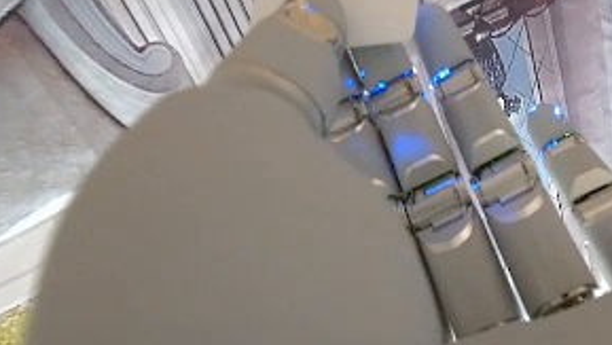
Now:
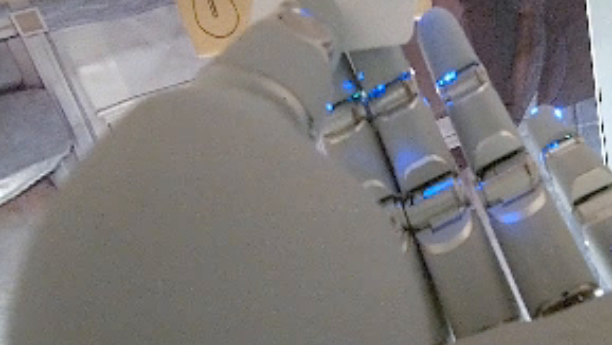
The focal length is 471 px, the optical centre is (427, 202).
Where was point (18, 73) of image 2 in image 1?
out of view
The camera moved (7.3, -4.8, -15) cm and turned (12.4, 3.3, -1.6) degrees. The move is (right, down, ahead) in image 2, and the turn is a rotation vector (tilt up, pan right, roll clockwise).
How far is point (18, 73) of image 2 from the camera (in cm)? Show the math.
Match in image 1: out of view, so can't triangulate
Depth by eye ≈ 55.1 cm
